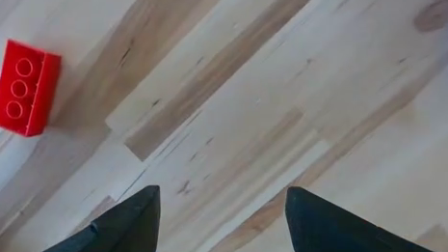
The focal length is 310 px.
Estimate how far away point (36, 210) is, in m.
0.265
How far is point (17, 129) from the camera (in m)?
0.233
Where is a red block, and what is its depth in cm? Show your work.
Pixel: (30, 68)
Edge pixels: (16, 132), (35, 49)
Span in the image = √((35 − 16)² + (132 − 49)²) = 85 px
Real span ≈ 6.3 cm
Depth = focal length × real span ÷ span in the image = 310 × 6.3 ÷ 85 = 23.0 cm
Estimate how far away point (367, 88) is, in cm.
22.1
